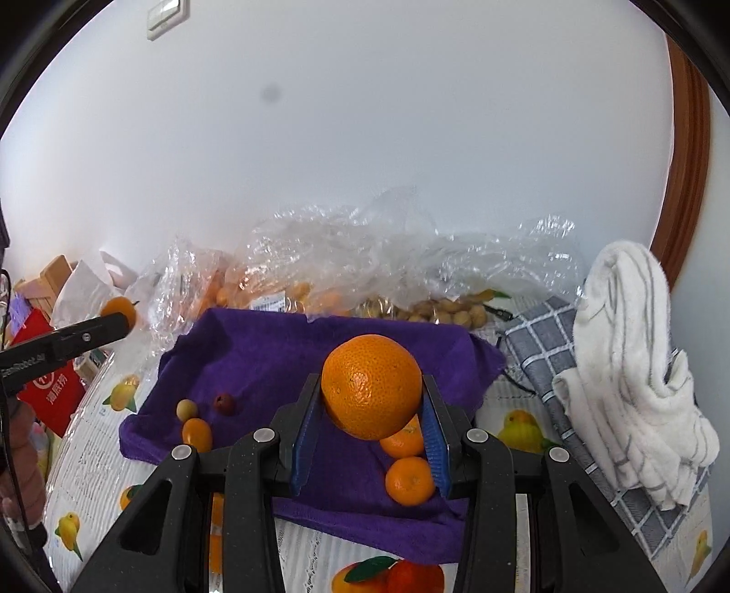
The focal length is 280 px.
Q1. For this image, determine the depth of pixel <273, 256>. I need it in centimeters. Reply in plain English.
A1. The camera's distance to pixel <273, 256> comes out to 33.5 cm.

Q2. Would you say pixel <195, 237> or pixel <218, 189> is farther from the camera? Reply in plain English.
A2. Given pixel <195, 237> and pixel <218, 189>, the farther one from the lens is pixel <195, 237>.

Q3. is pixel <510, 190> closer than 59 cm to the camera
Answer yes or no.
A3. yes

Q4. What's the extra depth of pixel <367, 550> beyond pixel <289, 450>? I need it in centimeters. Reply in plain English.
A4. In this image, pixel <367, 550> is behind pixel <289, 450> by roughly 8.7 cm.

Q5. For the log: distance between pixel <195, 237> and pixel <367, 550>? I need it in centimeters. Reply in plain English.
A5. In the real scene, pixel <195, 237> and pixel <367, 550> are separated by 50.6 cm, point to point.

